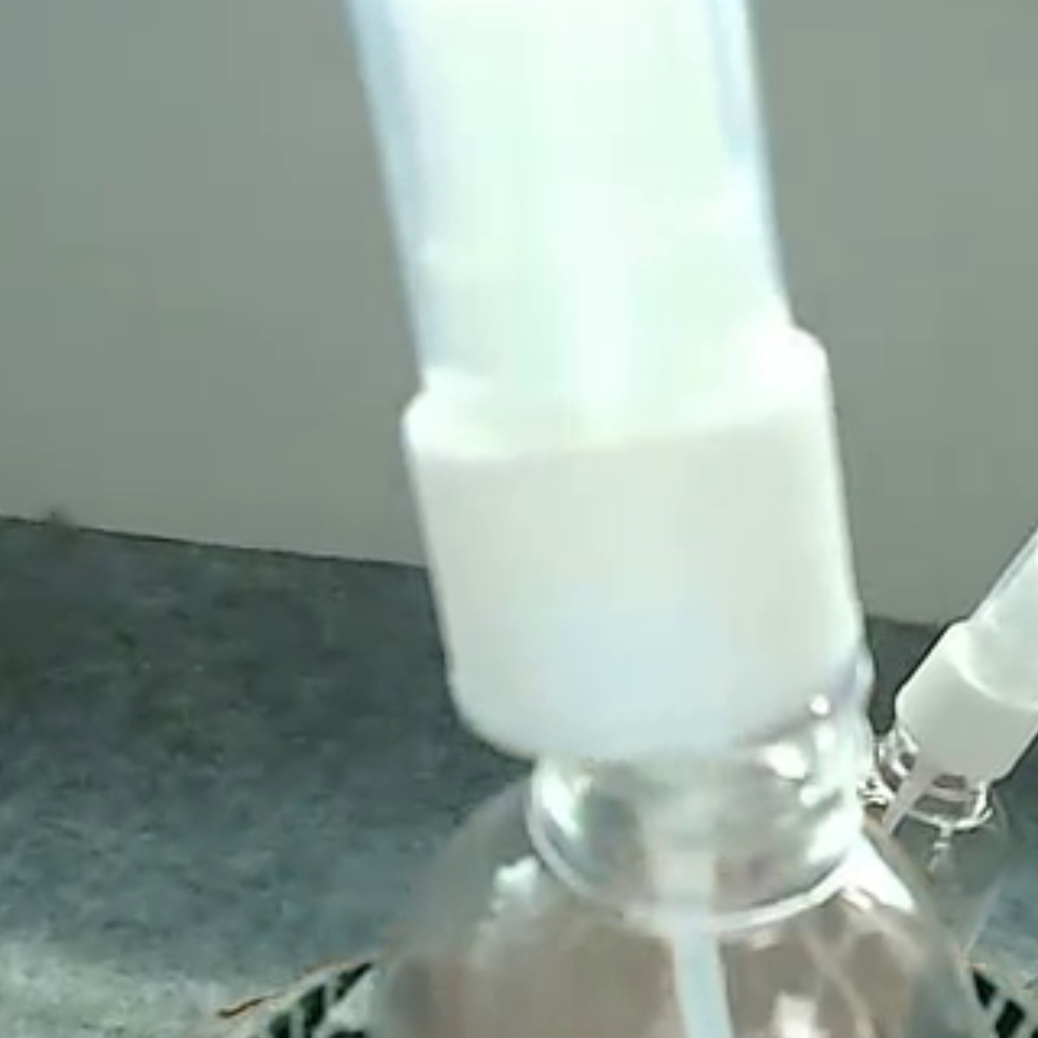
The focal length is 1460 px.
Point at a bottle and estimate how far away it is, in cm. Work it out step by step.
Position in the image: (977, 702)
Edge pixels: (905, 684), (1029, 739)
Span in pixels = √((1029 - 905)² + (739 - 684)²) = 136 px
Actual span ≈ 2.2 cm
Distance = focal length × actual span / span in pixels = 1460 × 2.2 / 136 = 23.6 cm
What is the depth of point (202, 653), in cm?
39.4
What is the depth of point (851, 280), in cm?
41.4
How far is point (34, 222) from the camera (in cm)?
37.4
